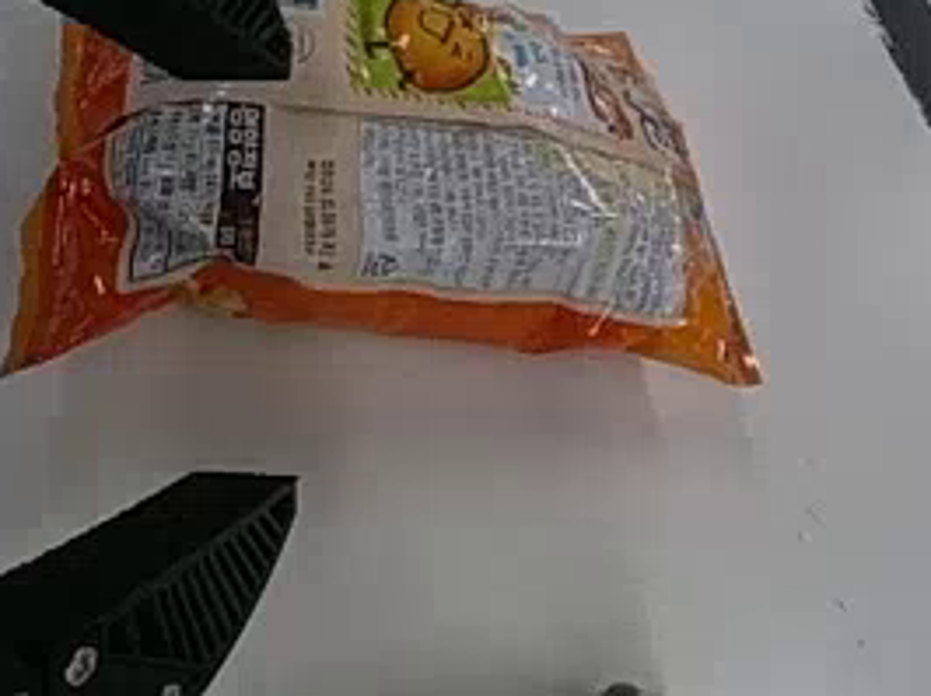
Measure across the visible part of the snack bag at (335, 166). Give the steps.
True size: about 20.4 cm
Endpoints: (60, 163), (690, 172)
Size in pixels = sqrt((690 - 60)^2 + (172 - 163)^2) = 630 px
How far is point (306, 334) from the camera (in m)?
0.246
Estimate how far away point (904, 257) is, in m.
0.418
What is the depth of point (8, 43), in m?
0.246
